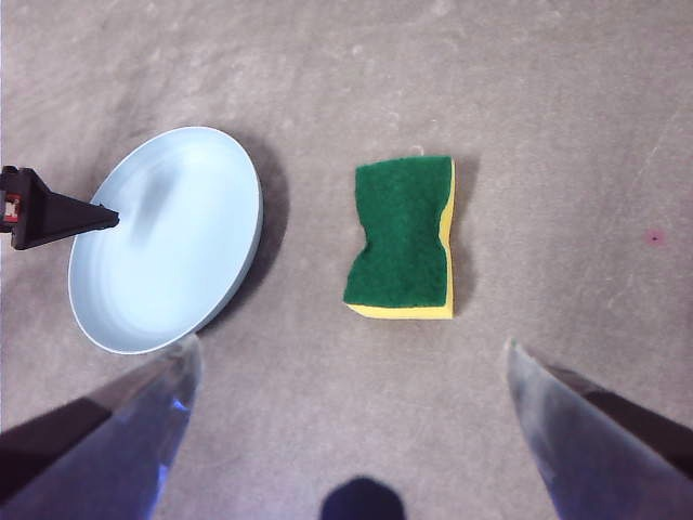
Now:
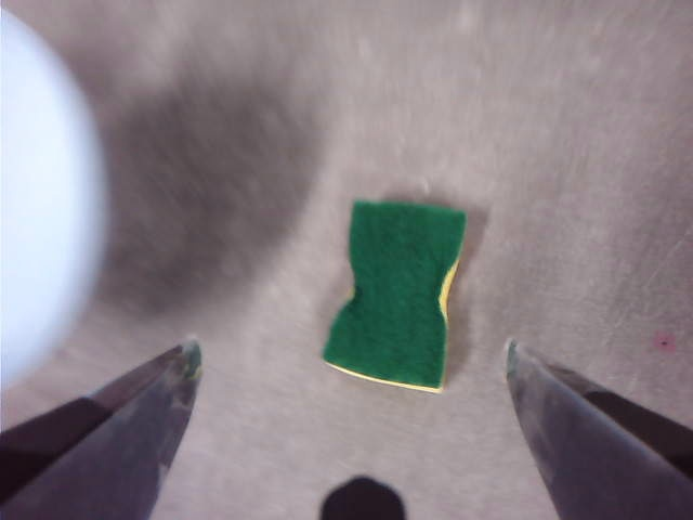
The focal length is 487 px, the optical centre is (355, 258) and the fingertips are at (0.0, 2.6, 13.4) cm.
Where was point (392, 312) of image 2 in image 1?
[396, 249]
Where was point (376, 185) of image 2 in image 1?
[378, 157]
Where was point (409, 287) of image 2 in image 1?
[409, 226]
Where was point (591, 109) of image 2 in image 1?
[558, 54]
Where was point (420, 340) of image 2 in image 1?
[423, 267]
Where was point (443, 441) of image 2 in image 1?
[462, 362]
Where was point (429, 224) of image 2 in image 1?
[420, 171]
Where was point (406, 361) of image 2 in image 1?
[413, 287]
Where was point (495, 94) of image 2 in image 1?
[472, 62]
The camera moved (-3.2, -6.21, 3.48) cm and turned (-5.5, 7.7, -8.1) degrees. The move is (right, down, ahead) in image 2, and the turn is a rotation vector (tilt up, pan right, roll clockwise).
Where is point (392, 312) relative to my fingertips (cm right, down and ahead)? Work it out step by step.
Match in image 1: (396, 249)
Lens distortion: small
Corrected for the turn = (396, 249) rotated by (5.5, -7.7, 8.1) degrees = (335, 203)
Shift in y = 203 - 312 = -109 px
Pixels from centre = 203 - 258 = -55 px
Depth = (focal length * move down - pixels from centre * move ahead) / shift = (487 * (-6.21) - (-55) * 3.48) / (-109) = (-3024.27 - (-191.4)) / (-109) = -2832.87 / (-109) = 26.0 cm
Right of the camera = (x - centre x) * depth / focal length = (392 - 355) * 26.0 / 487 = 2.0 cm
Down from the camera = (y - centre y) * depth / focal length = (312 - 258) * 26.0 / 487 = 2.9 cm
From the fingertips = (right, down, depth) - fingertips = (2.0, 2.9, 26.0) - (0.0, 2.6, 13.4) = (2.0, 0.3, 12.6) cm
Would the fingertips close on that exact spot? no
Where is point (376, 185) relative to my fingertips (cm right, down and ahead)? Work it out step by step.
Match in image 1: (378, 157)
Lens distortion: small
Corrected for the turn = (378, 157) rotated by (5.5, -7.7, 8.1) degrees = (330, 107)
Shift in y = 107 - 185 = -78 px
Pixels from centre = 107 - 258 = -151 px
Depth = (focal length * move down - pixels from centre * move ahead) / shift = (487 * (-6.21) - (-151) * 3.48) / (-78) = (-3024.27 - (-525.48)) / (-78) = -2498.79 / (-78) = 32.0 cm
Right of the camera = (x - centre x) * depth / focal length = (376 - 355) * 32.0 / 487 = 1.4 cm
Down from the camera = (y - centre y) * depth / focal length = (185 - 258) * 32.0 / 487 = -4.8 cm
From the fingertips = (right, down, depth) - fingertips = (1.4, -4.8, 32.0) - (0.0, 2.6, 13.4) = (1.4, -7.4, 18.6) cm
Would the fingertips close on that exact spot? no
